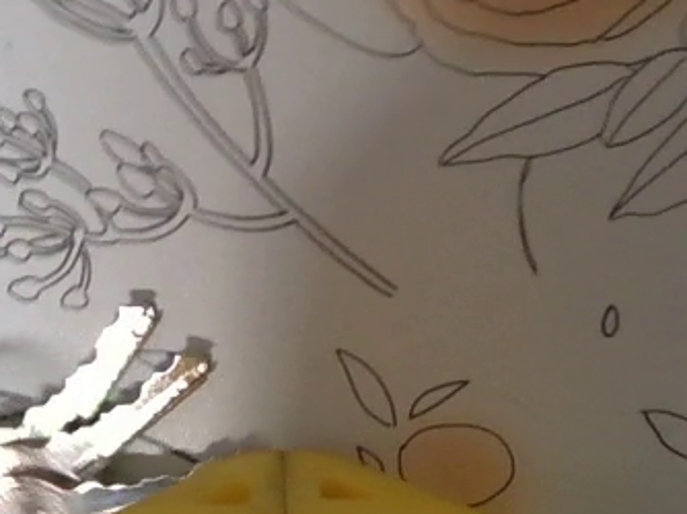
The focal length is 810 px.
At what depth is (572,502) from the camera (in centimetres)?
9.3

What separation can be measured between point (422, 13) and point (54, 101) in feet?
0.14

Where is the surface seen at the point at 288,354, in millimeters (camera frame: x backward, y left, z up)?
(-93, 6, -11)

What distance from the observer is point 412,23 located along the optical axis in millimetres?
79

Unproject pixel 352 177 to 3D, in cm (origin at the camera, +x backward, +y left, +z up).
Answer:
(-8.5, -0.1, 0.8)

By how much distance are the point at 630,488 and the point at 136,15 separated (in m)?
0.07

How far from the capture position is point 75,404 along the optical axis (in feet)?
0.33

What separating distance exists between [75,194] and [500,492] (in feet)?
0.19

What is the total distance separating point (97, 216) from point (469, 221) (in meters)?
0.04

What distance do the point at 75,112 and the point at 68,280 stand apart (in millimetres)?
21

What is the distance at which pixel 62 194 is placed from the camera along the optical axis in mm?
91

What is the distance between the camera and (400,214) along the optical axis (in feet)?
0.28

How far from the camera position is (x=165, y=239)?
0.09 meters

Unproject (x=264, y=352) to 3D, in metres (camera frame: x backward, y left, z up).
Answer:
(-0.093, 0.009, -0.011)

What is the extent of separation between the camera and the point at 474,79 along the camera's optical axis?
8.0 cm

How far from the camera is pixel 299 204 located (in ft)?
0.28

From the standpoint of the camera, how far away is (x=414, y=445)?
0.09 m

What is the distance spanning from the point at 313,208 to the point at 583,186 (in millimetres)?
27
